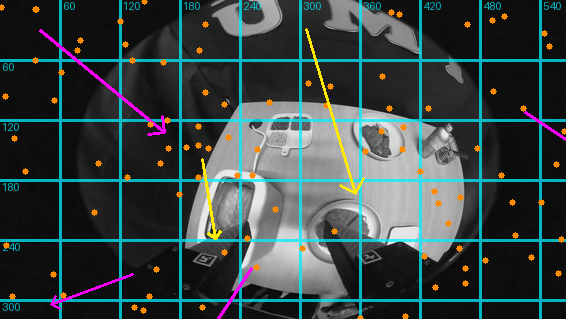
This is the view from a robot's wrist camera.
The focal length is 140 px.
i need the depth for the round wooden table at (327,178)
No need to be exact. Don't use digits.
forty-two centimetres

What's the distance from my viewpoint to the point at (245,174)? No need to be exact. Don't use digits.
twenty-seven centimetres

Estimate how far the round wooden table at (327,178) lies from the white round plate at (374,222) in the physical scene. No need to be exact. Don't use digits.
twenty centimetres

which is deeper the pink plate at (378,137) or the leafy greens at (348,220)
the pink plate

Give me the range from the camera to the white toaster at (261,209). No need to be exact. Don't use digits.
twenty-three centimetres

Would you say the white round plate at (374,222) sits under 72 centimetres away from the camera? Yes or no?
yes

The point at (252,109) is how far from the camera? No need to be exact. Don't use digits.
sixty-three centimetres

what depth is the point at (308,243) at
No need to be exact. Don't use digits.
thirty-two centimetres

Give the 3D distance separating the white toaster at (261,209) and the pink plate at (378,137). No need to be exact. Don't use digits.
forty-four centimetres

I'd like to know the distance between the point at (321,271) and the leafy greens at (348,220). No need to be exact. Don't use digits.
nineteen centimetres

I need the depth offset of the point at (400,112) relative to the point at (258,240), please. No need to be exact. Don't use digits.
twenty-eight centimetres

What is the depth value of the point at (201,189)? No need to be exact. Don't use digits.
forty-seven centimetres

